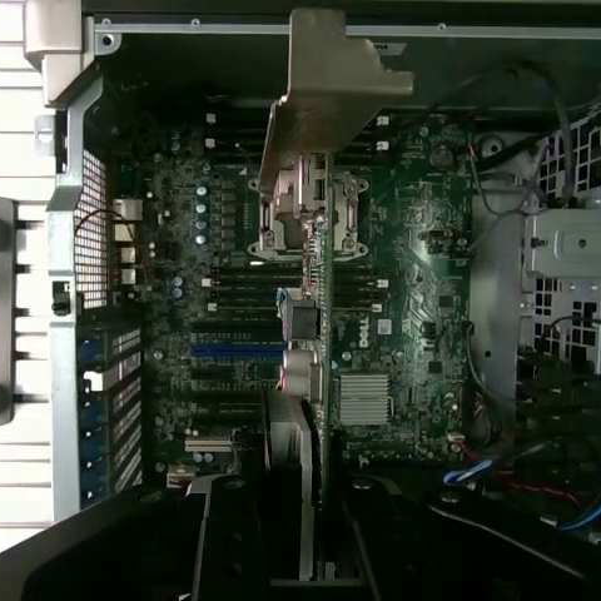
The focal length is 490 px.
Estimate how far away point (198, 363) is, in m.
0.432
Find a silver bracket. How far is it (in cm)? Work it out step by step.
Position in the image: (571, 243)
Edges: (589, 210), (589, 277)
Apparent size = 277 − 210 = 67 px
True size ≈ 4.7 cm
Distance from the camera = focal length × true size ÷ apparent size = 490 × 4.7 ÷ 67 = 34.4 cm
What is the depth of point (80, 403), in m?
0.316
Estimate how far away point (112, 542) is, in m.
0.087
